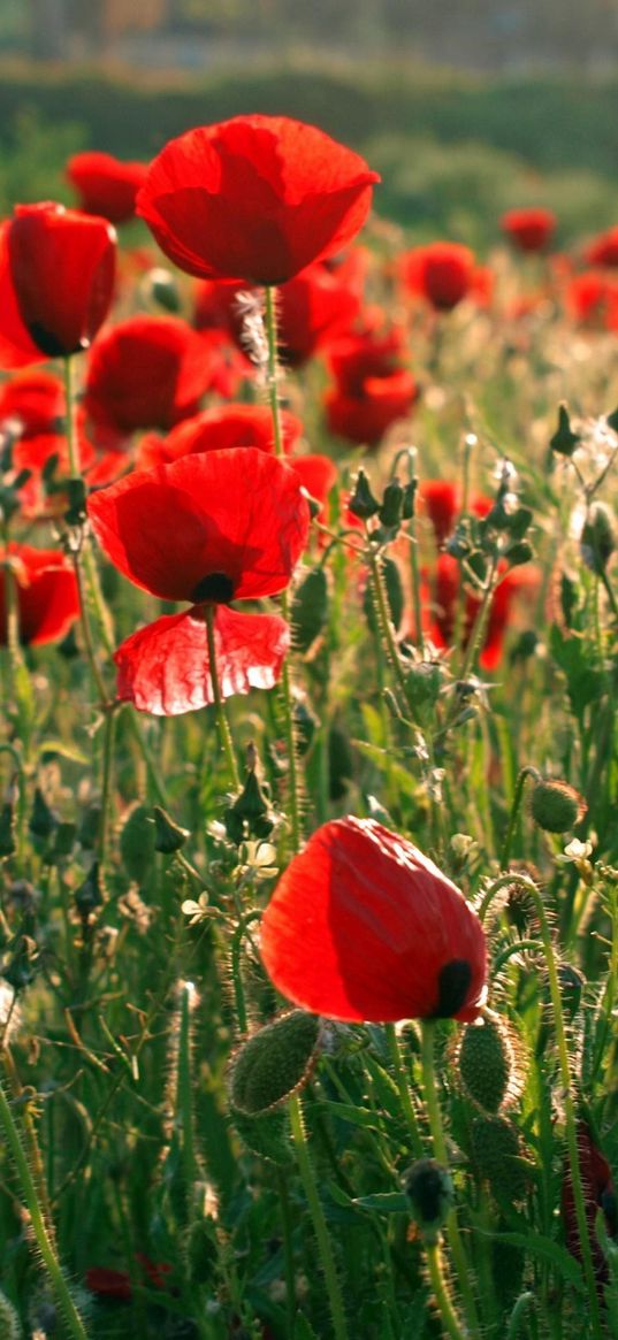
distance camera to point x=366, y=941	57 cm.
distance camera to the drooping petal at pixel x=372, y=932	57 cm.
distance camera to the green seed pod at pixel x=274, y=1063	63 cm.
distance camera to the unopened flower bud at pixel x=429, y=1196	56 cm.
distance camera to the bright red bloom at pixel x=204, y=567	70 cm.
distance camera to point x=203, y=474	69 cm.
